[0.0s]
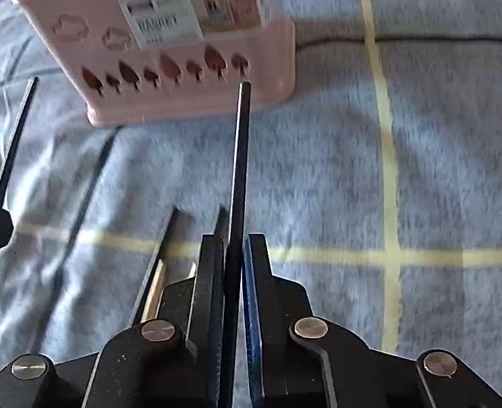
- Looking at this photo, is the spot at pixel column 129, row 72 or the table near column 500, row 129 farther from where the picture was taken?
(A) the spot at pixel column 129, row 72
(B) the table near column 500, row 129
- (A) the spot at pixel column 129, row 72
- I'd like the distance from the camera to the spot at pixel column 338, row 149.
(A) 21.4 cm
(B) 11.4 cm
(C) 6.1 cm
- (A) 21.4 cm
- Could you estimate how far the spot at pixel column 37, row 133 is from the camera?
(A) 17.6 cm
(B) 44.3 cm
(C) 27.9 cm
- (C) 27.9 cm
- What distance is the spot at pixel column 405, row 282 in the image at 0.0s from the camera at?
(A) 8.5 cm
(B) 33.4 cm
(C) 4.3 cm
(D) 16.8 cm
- (D) 16.8 cm
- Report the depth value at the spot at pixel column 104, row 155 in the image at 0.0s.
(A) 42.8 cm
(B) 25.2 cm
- (B) 25.2 cm
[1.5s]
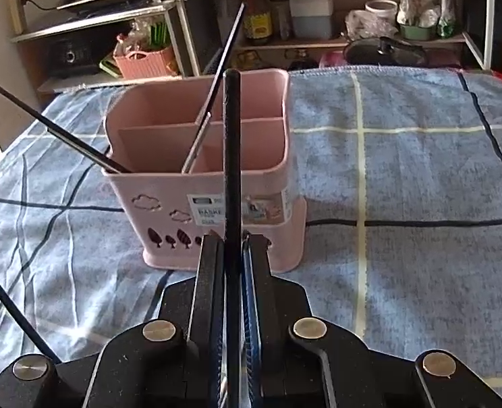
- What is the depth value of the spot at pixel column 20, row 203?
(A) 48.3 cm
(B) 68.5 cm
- (A) 48.3 cm
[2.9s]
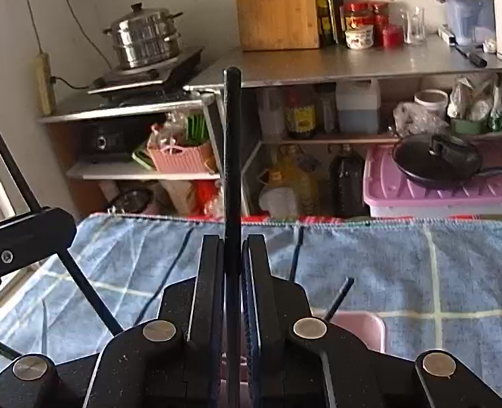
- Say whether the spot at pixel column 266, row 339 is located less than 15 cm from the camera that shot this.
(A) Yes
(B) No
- (A) Yes
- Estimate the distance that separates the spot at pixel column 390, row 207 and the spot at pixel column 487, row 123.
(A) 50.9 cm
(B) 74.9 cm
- (A) 50.9 cm
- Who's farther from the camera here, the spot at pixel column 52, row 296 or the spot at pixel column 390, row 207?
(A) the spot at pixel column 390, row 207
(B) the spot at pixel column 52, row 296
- (A) the spot at pixel column 390, row 207
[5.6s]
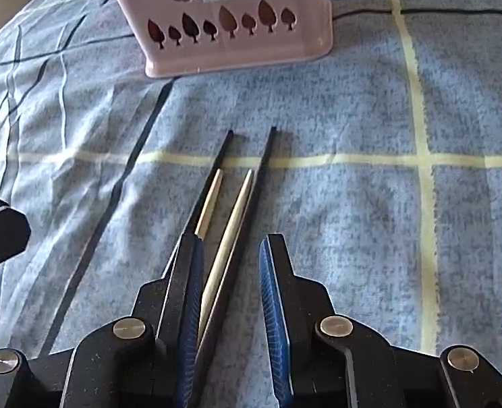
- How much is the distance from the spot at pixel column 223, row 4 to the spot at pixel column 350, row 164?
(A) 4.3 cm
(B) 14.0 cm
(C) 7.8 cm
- (B) 14.0 cm
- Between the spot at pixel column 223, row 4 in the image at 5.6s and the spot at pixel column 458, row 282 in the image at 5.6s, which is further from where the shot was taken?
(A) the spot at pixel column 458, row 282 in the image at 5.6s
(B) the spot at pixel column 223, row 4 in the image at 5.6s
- (B) the spot at pixel column 223, row 4 in the image at 5.6s
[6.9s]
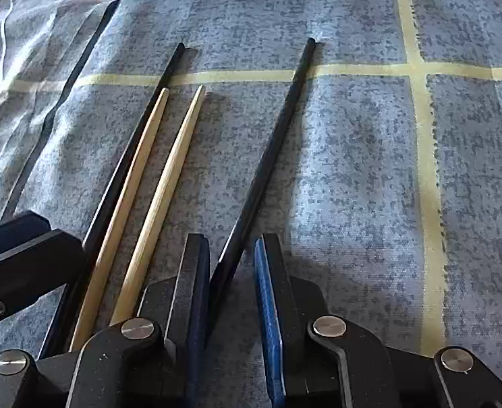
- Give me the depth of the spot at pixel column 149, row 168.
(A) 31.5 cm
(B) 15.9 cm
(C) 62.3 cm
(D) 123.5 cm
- (B) 15.9 cm
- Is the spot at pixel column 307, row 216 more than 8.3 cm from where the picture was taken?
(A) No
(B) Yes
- (B) Yes
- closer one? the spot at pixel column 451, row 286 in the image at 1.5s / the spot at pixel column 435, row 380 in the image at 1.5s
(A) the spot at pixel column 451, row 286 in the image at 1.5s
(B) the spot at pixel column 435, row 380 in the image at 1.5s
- (B) the spot at pixel column 435, row 380 in the image at 1.5s
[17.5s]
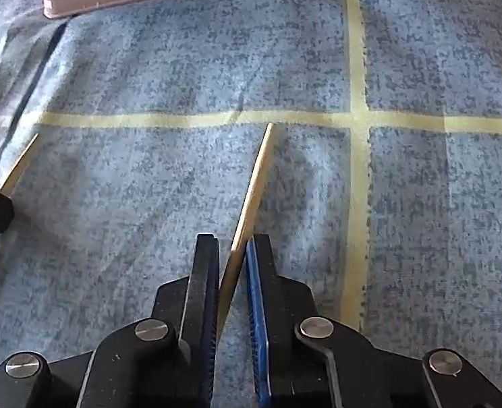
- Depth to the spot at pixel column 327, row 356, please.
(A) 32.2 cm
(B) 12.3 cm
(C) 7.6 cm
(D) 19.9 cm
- (C) 7.6 cm
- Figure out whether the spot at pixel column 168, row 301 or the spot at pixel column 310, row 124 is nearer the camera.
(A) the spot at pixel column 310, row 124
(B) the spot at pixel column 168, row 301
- (B) the spot at pixel column 168, row 301
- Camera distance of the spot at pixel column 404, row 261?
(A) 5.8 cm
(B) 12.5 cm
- (B) 12.5 cm
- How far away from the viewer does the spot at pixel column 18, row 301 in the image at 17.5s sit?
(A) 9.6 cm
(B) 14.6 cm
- (B) 14.6 cm
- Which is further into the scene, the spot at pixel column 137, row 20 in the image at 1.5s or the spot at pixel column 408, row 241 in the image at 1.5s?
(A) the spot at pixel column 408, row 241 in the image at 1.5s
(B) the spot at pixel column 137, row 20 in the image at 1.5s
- (B) the spot at pixel column 137, row 20 in the image at 1.5s
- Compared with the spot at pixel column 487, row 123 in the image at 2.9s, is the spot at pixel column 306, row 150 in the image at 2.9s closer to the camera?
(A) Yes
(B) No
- (B) No
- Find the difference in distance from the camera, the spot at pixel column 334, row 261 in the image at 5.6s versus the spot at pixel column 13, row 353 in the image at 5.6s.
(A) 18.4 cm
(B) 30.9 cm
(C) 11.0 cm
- (C) 11.0 cm
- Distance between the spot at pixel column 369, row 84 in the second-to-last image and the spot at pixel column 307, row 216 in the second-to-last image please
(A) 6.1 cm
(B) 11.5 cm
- (A) 6.1 cm
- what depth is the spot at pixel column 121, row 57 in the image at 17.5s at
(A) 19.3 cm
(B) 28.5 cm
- (A) 19.3 cm
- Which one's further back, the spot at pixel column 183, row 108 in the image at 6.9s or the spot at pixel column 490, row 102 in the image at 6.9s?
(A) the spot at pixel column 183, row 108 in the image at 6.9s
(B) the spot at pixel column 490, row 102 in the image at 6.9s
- (A) the spot at pixel column 183, row 108 in the image at 6.9s
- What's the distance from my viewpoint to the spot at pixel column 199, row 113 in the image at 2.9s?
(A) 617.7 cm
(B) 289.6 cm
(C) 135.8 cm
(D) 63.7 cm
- (C) 135.8 cm
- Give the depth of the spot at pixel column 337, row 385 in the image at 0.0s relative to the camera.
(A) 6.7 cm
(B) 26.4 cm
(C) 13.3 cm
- (A) 6.7 cm
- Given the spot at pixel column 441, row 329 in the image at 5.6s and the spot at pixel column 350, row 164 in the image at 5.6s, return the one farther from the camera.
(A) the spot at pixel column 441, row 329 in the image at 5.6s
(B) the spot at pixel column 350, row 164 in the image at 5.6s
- (B) the spot at pixel column 350, row 164 in the image at 5.6s
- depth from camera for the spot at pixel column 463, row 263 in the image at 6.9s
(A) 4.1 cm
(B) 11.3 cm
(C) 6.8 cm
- (B) 11.3 cm
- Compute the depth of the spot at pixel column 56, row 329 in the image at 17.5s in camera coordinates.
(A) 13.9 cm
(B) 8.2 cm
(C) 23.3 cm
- (A) 13.9 cm
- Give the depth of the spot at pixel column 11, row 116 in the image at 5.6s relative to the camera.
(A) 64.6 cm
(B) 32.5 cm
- (B) 32.5 cm
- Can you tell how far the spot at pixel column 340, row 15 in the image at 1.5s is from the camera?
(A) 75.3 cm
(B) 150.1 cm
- (B) 150.1 cm
